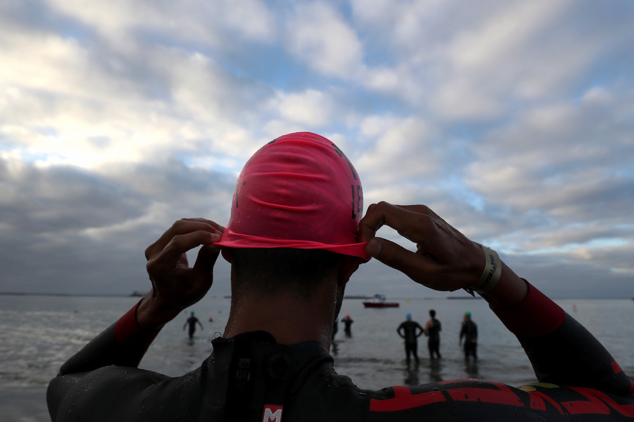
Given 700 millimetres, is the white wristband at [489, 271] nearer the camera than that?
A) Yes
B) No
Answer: A) Yes
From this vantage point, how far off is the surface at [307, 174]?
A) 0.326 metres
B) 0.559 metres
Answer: B) 0.559 metres
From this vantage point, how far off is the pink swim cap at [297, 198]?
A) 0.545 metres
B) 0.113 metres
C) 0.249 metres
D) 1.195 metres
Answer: A) 0.545 metres
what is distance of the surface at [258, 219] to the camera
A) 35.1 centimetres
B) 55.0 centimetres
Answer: B) 55.0 centimetres
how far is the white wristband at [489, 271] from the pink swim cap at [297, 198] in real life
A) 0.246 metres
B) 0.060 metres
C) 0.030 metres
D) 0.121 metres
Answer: A) 0.246 metres
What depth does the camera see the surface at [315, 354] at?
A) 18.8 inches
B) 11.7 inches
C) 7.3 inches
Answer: A) 18.8 inches
